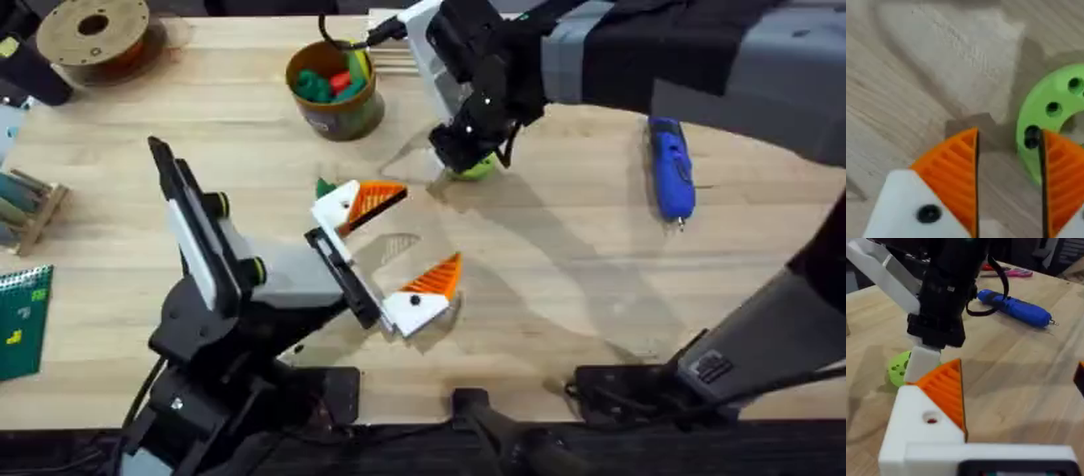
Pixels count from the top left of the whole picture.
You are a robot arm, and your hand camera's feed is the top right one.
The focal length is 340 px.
**Question:** Depth to the surface at (868, 173), please. I need it in inches. Round it. Digits only.
**Answer:** 10

**Question:** Looking at this photo, is the surface at (850, 22) or the surface at (924, 236) farther from where the picture was taken?
**Answer:** surface at (850, 22)

**Question:** Find the depth of the surface at (1007, 74). I need it in inches. Round it. Digits only.
**Answer:** 9

**Question:** Say the depth of the surface at (897, 126). I need it in inches. Round it. Digits only.
**Answer:** 9

